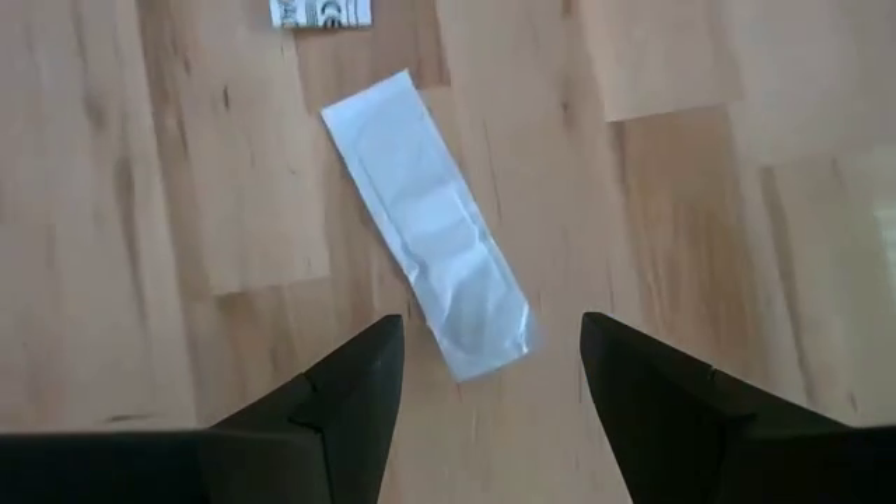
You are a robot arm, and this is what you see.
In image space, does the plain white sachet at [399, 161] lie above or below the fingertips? above
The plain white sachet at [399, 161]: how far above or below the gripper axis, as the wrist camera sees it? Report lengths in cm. up by 3.4 cm
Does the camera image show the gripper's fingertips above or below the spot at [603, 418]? above
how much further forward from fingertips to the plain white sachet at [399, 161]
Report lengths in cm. about 3.7 cm
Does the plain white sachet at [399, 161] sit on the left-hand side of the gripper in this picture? yes
